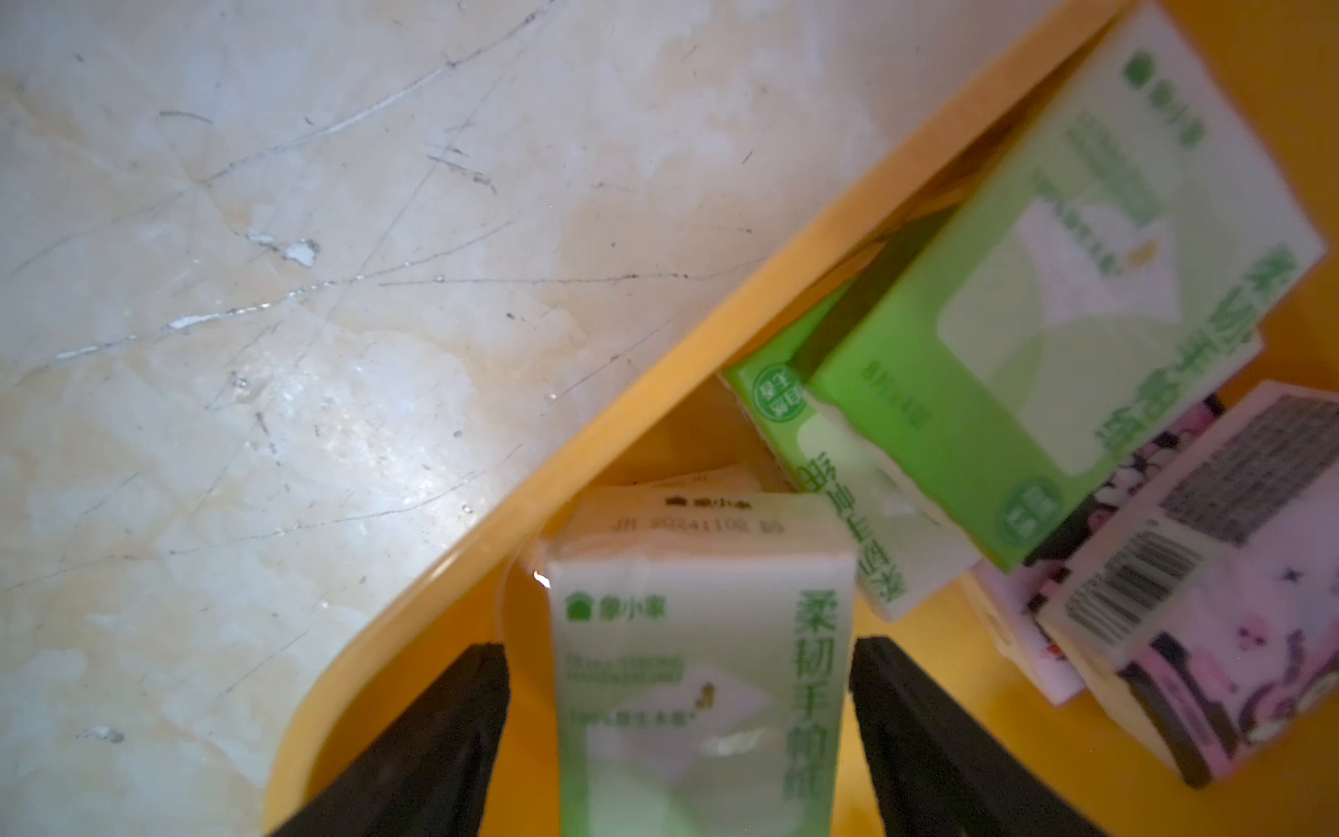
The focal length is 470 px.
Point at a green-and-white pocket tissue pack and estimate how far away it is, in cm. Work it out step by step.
Pixel: (699, 582)
Opposite edges: (555, 659), (848, 659)
Span in pixels = 848 - 555 = 293 px
Actual span: about 5.0 cm
Depth = focal length * actual span / span in pixels = 470 * 5.0 / 293 = 8.0 cm
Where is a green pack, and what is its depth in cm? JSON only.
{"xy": [1109, 268], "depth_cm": 7.8}
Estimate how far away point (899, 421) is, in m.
0.080
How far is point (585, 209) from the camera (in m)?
0.124
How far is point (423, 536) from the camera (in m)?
0.135
